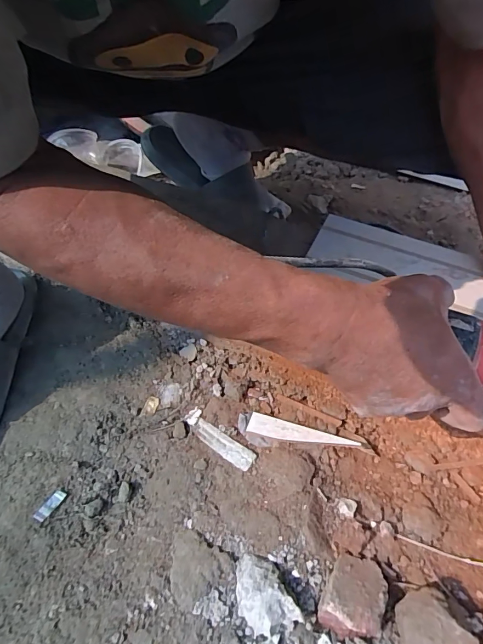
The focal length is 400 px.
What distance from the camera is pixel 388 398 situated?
24.9cm

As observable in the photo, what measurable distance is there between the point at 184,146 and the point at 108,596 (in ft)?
1.842

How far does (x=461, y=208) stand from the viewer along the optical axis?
0.717 meters

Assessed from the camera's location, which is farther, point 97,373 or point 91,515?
point 97,373

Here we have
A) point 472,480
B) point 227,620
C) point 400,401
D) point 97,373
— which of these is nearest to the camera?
point 400,401

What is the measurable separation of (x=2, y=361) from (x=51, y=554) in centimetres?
20.1

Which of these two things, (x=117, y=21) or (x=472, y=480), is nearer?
(x=117, y=21)

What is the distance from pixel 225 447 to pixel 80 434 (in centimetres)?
15.0

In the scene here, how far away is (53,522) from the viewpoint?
0.355 metres

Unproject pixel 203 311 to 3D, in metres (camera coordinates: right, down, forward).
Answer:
(-0.022, -0.006, 0.227)

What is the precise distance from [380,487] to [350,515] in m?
0.048

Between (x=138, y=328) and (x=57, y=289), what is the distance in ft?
0.424

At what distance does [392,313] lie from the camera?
0.745 feet

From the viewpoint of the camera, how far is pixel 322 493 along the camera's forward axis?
14.73 inches

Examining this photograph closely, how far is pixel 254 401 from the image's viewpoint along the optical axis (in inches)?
17.45

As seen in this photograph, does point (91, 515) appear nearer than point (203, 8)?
No

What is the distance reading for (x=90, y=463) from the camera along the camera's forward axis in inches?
15.56

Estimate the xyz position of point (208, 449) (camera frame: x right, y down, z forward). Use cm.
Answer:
(-3.4, 13.2, 41.0)

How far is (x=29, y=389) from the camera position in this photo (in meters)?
0.441

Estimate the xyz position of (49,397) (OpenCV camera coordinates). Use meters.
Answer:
(-0.209, 0.083, 0.434)

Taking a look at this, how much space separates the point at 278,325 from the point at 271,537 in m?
0.218

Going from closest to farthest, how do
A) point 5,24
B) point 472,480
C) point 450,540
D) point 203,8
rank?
point 5,24 → point 203,8 → point 450,540 → point 472,480

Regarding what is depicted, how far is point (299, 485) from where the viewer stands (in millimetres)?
372
